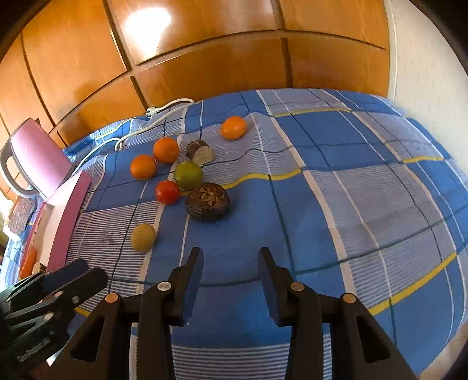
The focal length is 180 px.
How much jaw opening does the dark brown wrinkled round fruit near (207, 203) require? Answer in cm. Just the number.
4.3
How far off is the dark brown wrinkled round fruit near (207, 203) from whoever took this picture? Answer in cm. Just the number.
16.2
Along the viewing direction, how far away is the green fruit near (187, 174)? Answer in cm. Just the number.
19.2
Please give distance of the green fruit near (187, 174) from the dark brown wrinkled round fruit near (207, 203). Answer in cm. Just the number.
5.1
